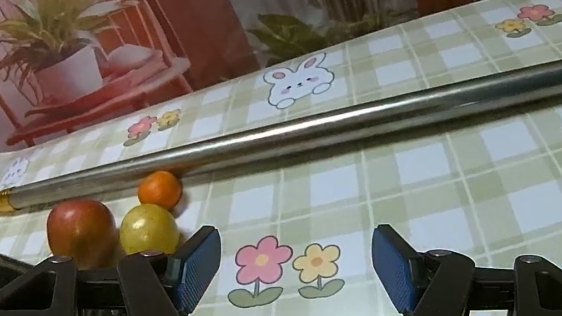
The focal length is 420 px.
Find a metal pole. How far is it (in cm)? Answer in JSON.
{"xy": [477, 97], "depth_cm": 28.3}
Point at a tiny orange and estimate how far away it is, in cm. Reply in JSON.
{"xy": [162, 190], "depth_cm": 33.0}
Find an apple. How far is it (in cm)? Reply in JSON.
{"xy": [82, 232], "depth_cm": 29.2}
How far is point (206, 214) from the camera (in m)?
0.33
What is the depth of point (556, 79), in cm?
26.7
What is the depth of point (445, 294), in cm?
7.7
